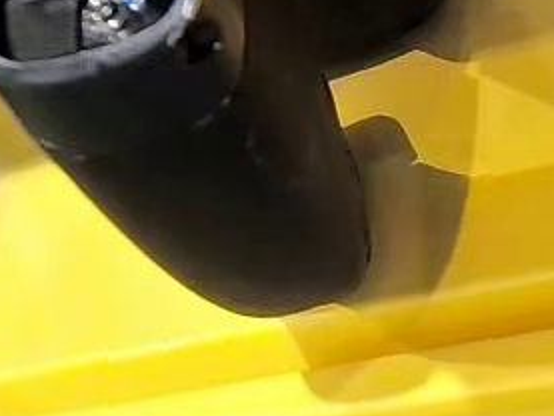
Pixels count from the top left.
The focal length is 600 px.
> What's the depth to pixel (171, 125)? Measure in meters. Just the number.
0.063
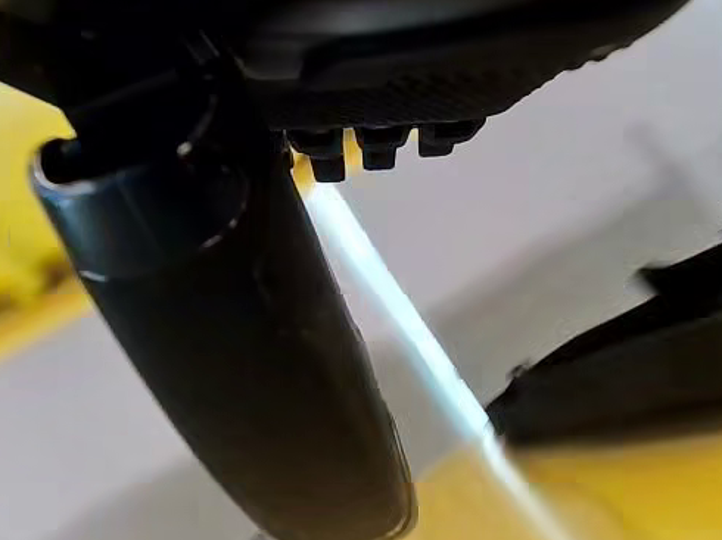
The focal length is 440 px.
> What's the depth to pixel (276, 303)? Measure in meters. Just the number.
0.066
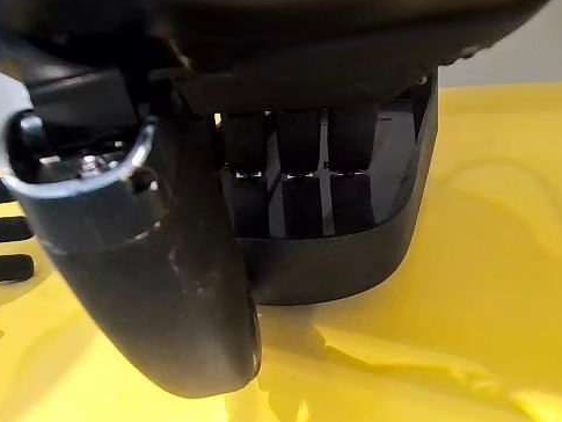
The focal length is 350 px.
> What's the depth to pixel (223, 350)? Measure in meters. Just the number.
0.077
